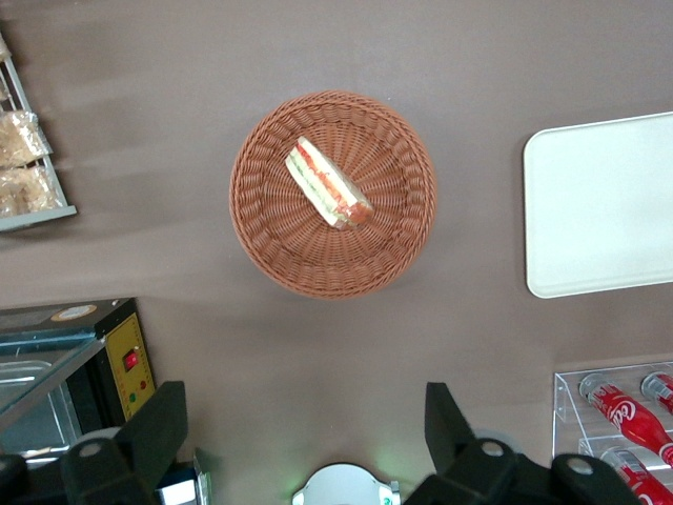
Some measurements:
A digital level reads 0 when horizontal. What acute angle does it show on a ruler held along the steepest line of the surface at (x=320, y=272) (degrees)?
43°
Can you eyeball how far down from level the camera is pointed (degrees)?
76°
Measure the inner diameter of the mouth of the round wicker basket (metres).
0.277m
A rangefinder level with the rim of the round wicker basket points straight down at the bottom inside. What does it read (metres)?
0.045m
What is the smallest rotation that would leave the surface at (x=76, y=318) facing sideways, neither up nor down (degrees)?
1°
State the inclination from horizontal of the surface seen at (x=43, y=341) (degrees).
14°
